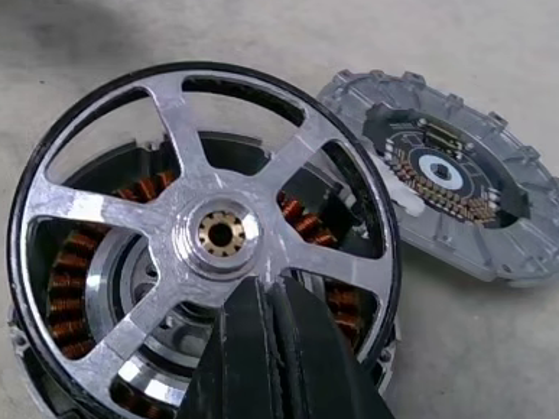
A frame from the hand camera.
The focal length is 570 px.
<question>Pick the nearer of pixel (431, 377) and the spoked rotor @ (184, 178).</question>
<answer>the spoked rotor @ (184, 178)</answer>
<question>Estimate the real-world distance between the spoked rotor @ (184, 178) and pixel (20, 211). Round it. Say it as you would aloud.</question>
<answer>four centimetres</answer>
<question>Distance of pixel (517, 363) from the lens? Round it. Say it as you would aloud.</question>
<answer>seventeen centimetres</answer>
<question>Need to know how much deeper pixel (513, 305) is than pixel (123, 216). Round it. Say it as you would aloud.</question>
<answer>seven centimetres</answer>
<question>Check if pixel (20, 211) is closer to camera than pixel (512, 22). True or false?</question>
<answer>true</answer>
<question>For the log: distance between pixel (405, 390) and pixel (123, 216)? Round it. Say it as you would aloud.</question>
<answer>nine centimetres</answer>
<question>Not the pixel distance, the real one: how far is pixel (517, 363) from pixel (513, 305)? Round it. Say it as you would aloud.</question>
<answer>two centimetres</answer>
